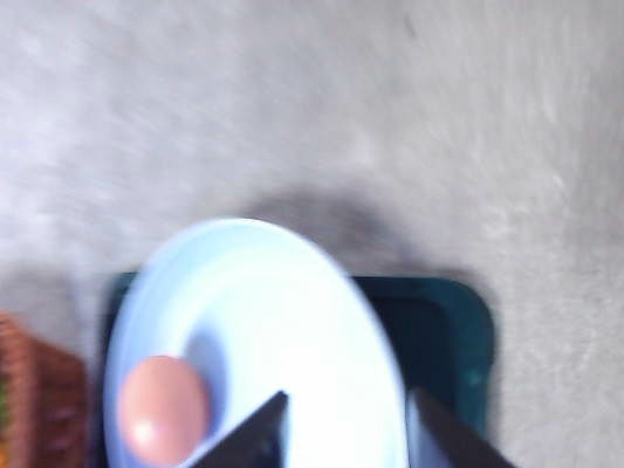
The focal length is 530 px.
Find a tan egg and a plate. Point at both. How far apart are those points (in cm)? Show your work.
Tan egg: at (164, 398), depth: about 28.0 cm
Plate: at (239, 297), depth: about 27.9 cm
Difference across the image: about 6.6 cm
Depth difference = 28.0 - 27.9 = 0.1 cm
Straight-line distance = sqrt(difference across the image^2 + depth difference^2) = sqrt(6.6^2 + 0.1^2) = 6.6 cm
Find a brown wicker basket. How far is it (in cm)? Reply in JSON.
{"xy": [41, 379], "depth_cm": 33.2}
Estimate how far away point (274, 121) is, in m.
0.289
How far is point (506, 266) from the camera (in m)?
0.214
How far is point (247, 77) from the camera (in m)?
0.302
